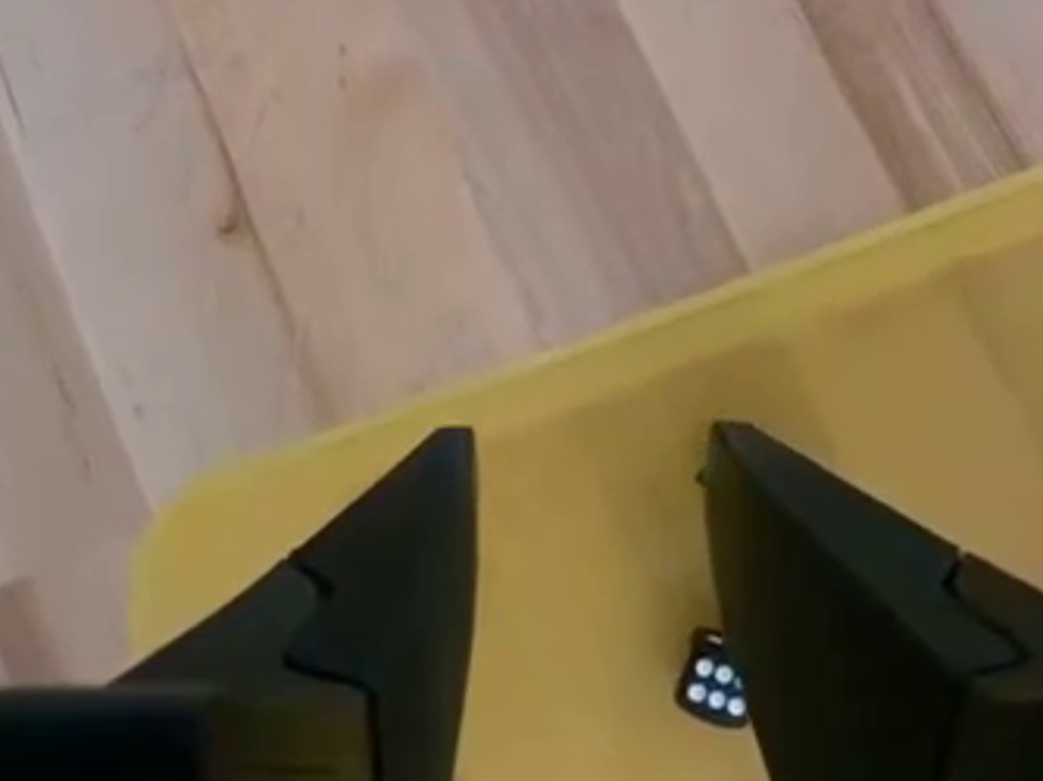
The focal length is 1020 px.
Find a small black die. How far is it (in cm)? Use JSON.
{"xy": [704, 685], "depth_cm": 18.4}
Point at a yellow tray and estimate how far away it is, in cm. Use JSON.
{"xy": [1025, 357], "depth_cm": 19.2}
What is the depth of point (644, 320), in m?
0.20
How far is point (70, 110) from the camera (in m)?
0.23
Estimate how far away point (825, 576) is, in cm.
8.0
